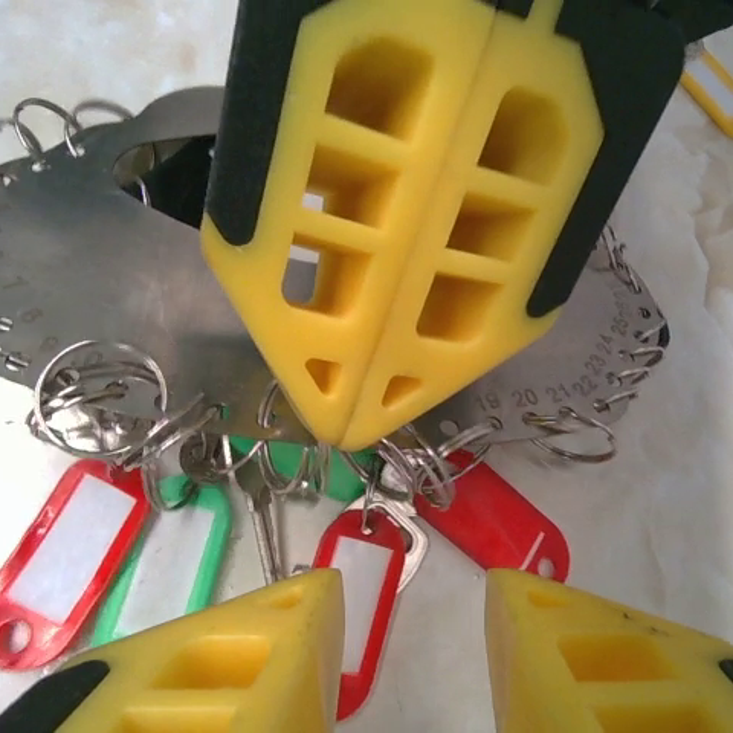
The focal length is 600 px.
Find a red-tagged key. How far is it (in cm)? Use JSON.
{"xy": [34, 610], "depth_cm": 12.9}
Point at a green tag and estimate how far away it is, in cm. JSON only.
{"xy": [170, 573], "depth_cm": 13.9}
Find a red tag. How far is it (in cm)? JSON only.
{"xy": [492, 523], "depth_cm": 15.7}
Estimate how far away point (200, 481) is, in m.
0.144
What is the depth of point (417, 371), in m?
0.087
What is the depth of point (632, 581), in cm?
16.7
